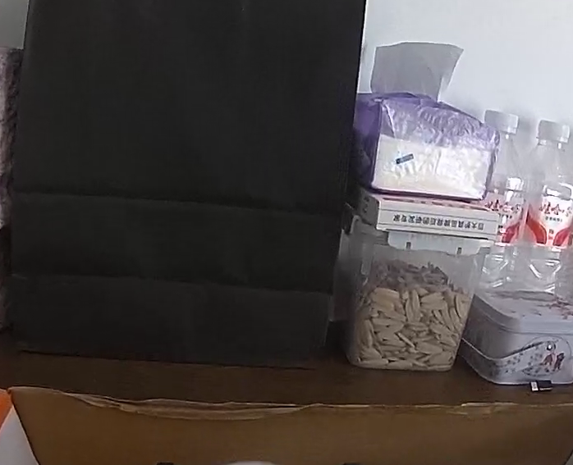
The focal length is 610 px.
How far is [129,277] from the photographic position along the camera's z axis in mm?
463

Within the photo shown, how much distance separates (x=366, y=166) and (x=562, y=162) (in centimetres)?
25.4

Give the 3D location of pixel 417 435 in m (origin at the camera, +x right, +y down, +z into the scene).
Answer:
(0.068, 0.103, 0.299)

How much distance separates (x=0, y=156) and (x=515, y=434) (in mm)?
414

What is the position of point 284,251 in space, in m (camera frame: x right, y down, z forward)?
(-0.002, 0.014, 0.469)

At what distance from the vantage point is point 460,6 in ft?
1.822

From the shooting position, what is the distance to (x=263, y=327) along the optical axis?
0.480 m

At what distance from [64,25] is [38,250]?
0.574 ft

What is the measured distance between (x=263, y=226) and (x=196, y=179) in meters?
0.061

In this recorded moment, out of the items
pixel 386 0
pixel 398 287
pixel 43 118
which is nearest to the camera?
pixel 43 118

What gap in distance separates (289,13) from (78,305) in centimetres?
27.6

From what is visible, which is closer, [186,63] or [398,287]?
[186,63]

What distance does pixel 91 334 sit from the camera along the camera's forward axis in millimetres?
468

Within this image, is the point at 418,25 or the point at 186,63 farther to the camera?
the point at 418,25

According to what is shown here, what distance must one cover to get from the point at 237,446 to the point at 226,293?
0.197 m

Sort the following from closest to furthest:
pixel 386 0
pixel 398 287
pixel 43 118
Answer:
pixel 43 118, pixel 398 287, pixel 386 0

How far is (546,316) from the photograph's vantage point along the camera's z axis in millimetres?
495

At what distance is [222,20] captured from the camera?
17.15 inches

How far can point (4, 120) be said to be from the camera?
0.442m

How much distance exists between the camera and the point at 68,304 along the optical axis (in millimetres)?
462

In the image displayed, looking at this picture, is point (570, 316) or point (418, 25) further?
point (418, 25)

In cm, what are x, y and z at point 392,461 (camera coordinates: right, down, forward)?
(5.6, 11.8, 30.0)

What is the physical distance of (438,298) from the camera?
1.605ft
